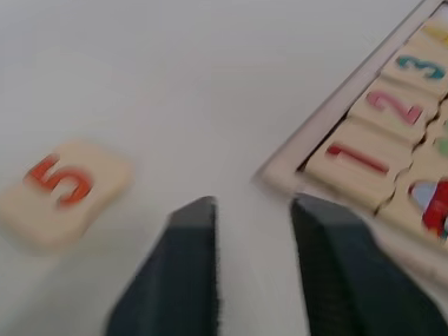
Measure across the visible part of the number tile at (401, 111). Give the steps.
True size ≈ 2.6 cm
Endpoints: (363, 93), (425, 123)
Size in pixels = √((425 - 363)² + (123 - 93)²) = 69 px
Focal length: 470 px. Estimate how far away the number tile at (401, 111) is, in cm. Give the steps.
Distance = focal length × true size / size in pixels = 470 × 2.6 / 69 = 17.7 cm
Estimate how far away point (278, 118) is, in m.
0.173
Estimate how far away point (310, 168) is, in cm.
15.4
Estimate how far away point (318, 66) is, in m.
0.202
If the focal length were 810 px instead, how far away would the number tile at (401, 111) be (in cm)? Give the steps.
Distance = focal length × true size / size in pixels = 810 × 2.6 / 69 = 30.5 cm
